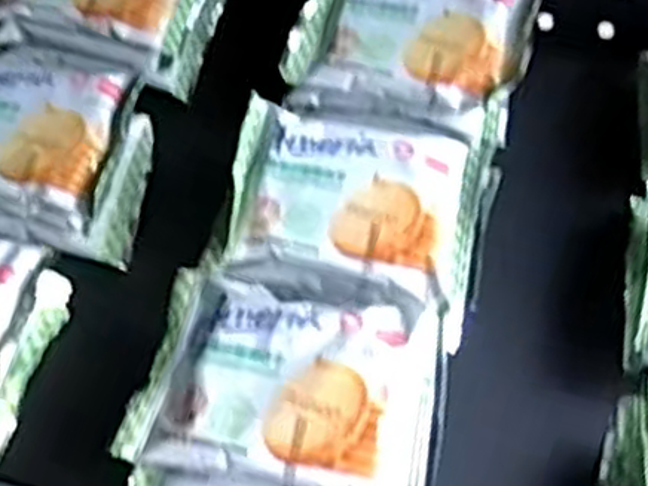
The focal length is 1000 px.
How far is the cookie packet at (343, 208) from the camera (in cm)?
35.1
